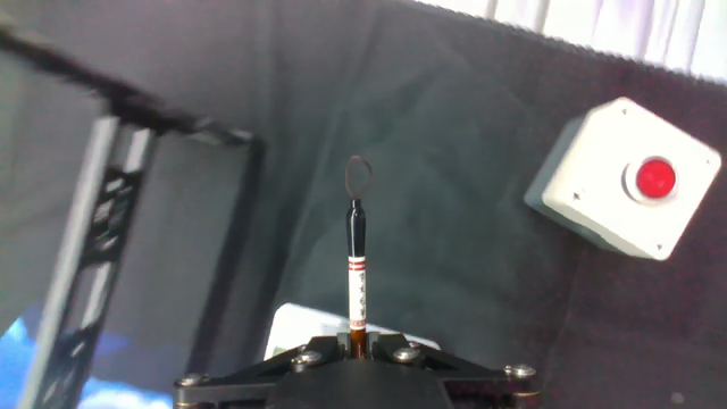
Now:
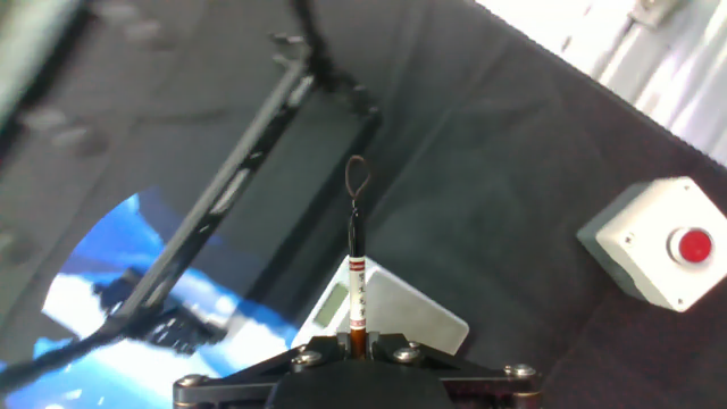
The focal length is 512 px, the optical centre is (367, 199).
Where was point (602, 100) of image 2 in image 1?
[503, 38]
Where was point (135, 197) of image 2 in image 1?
[18, 322]
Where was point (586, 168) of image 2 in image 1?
[511, 122]
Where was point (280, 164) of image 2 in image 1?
[166, 232]
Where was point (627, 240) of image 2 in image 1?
[575, 196]
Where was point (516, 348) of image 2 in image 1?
[496, 350]
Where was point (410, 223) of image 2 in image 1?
[336, 249]
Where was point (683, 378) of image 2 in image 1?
[696, 320]
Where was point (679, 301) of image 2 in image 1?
[659, 247]
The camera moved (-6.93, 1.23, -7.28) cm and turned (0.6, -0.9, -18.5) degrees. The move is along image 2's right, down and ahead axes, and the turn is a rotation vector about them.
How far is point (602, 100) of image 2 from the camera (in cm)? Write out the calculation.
Match in image 1: (503, 38)
Lens distortion: small
Without the rotation = (503, 38) rotated by (-0.6, 0.9, 18.5) degrees = (555, 96)
Parallax in x = 555 − 602 = -47 px
Pixels from centre = 555 − 367 = 188 px
Depth = (focal length × move right − pixels from centre × move ahead) ÷ parallax = (512 × (-6.93) − 188 × (-7.28)) ÷ (-47) = (-3548.16 − (-1368.64)) ÷ (-47) = -2179.52 ÷ (-47) = 46.4 cm
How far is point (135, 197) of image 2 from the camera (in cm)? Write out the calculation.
Match in image 1: (18, 322)
Lens distortion: small
Without the rotation = (18, 322) rotated by (-0.6, 0.9, 18.5) degrees = (8, 211)
Parallax in x = 8 − 135 = -127 px
Pixels from centre = 8 − 367 = -359 px
Depth = (focal length × move right − pixels from centre × move ahead) ÷ parallax = (512 × (-6.93) − (-359) × (-7.28)) ÷ (-127) = (-3548.16 − 2613.52) ÷ (-127) = -6161.68 ÷ (-127) = 48.5 cm
